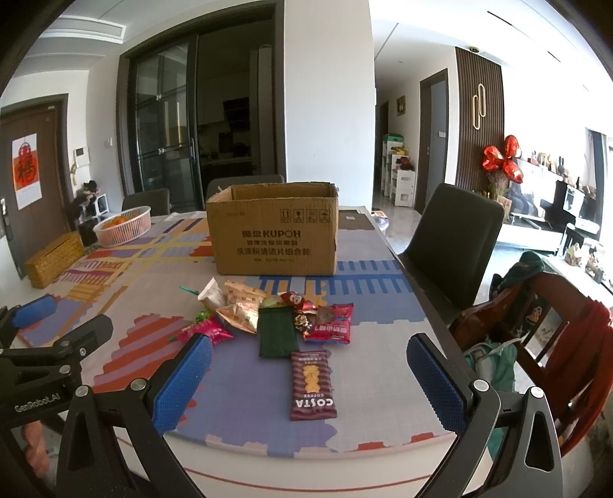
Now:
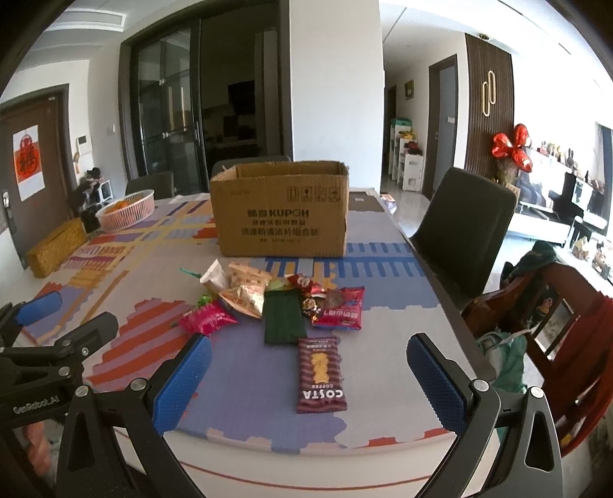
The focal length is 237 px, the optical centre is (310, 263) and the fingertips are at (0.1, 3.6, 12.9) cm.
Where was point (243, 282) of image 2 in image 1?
[239, 299]
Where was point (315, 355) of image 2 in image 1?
[307, 367]
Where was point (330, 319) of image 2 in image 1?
[321, 334]
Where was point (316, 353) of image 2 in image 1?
[307, 365]
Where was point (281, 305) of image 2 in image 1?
[275, 321]
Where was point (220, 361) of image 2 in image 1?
[217, 373]
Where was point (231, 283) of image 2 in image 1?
[227, 300]
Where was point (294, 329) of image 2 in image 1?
[287, 343]
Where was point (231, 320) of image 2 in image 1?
[228, 335]
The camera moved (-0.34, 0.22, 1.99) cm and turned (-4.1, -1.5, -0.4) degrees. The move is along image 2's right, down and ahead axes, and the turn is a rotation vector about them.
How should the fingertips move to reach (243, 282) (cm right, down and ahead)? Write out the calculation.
Match in image 1: (239, 299)
Lens distortion: small
With the camera's turn undone = (239, 299) rotated by (4.1, 1.5, 0.4) degrees = (246, 281)
Disparity in x = 246 - 243 = 3 px, too small to triangulate
Estimated depth ≈ 30.1 cm
Right of the camera ≈ -8.7 cm
Down from the camera ≈ 2.4 cm
From the fingertips = (right, down, depth) - fingertips = (-8.7, 2.4, 30.1) - (0.1, 3.6, 12.9) = (-8.8, -1.2, 17.2) cm
Between the fingers? no
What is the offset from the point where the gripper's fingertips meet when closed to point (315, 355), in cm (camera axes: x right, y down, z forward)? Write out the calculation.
Match in image 1: (307, 367)
Lens distortion: small
With the camera's turn undone = (307, 367) rotated by (4.1, 1.5, 0.4) degrees = (313, 347)
Disparity in y = 347 - 355 = -8 px, too small to triangulate
Estimated depth ≈ 24.0 cm
Right of the camera ≈ 0.6 cm
Down from the camera ≈ 9.8 cm
From the fingertips = (right, down, depth) - fingertips = (0.6, 9.8, 24.0) - (0.1, 3.6, 12.9) = (0.5, 6.2, 11.1) cm
Between the fingers? no
